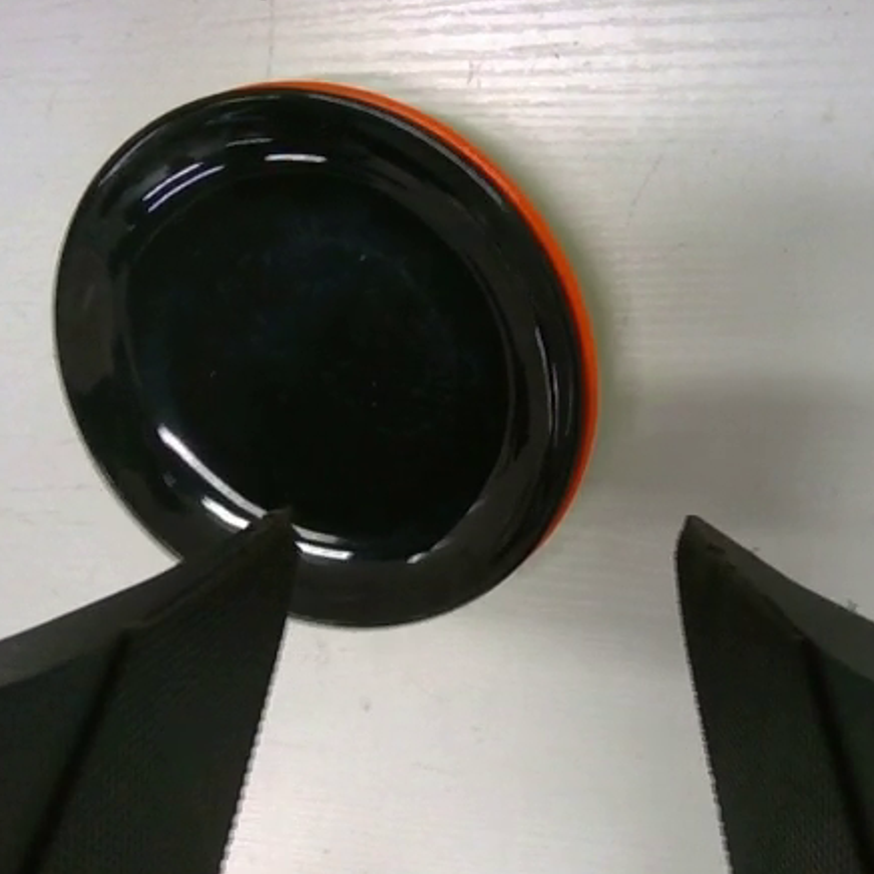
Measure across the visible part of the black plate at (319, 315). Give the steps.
Real size ≈ 14.8 cm
Edge pixels: (74, 218), (578, 478)
Size in pixels = sqrt((578 - 74)^2 + (478 - 218)^2) = 567 px
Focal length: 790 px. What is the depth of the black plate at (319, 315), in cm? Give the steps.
Distance from the camera = focal length * real size / size in pixels = 790 * 14.8 / 567 = 20.6 cm
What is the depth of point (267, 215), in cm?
20.0
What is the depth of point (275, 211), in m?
0.199
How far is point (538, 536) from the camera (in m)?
0.214
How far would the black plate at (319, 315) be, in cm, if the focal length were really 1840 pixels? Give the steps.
Distance from the camera = focal length * real size / size in pixels = 1840 * 14.8 / 567 = 48.0 cm
